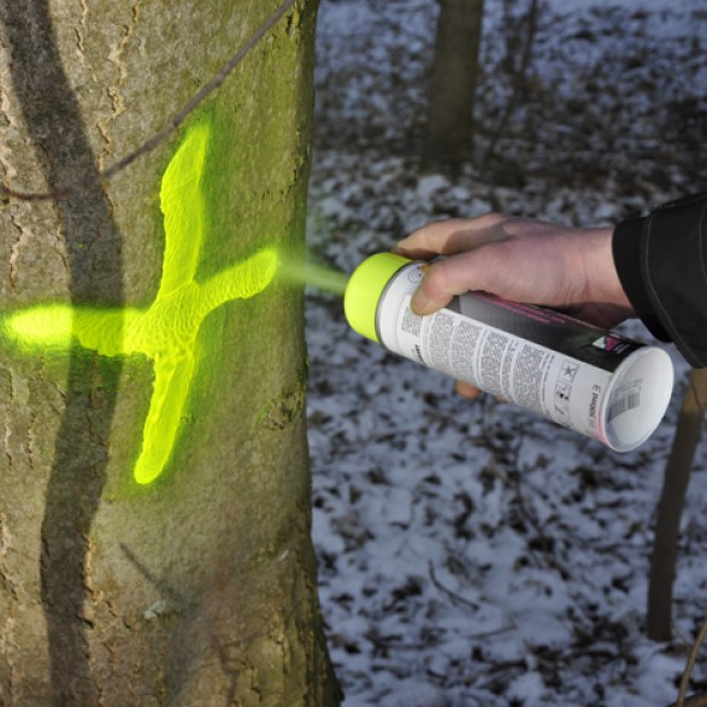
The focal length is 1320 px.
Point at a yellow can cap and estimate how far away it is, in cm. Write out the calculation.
Location: (370, 290)
Edges: (354, 329), (386, 253)
Apparent size = sqrt((386 - 354)^2 + (329 - 253)^2) = 82 px
Real size ≈ 5.5 cm
Depth = focal length * real size / apparent size = 1320 * 5.5 / 82 = 88.5 cm
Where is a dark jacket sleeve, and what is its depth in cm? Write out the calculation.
Location: (671, 272)
Edges: (660, 206), (694, 366)
Apparent size = sqrt((694 - 660)^2 + (366 - 206)^2) = 164 px
Real size ≈ 10.5 cm
Depth = focal length * real size / apparent size = 1320 * 10.5 / 164 = 84.5 cm
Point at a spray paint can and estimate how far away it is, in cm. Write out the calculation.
Location: (518, 354)
Edges: (347, 289), (665, 407)
Apparent size = sqrt((665 - 347)^2 + (407 - 289)^2) = 339 px
Real size ≈ 21.1 cm
Depth = focal length * real size / apparent size = 1320 * 21.1 / 339 = 82.2 cm
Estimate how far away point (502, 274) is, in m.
0.859
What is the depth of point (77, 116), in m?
0.637
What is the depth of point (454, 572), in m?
1.320
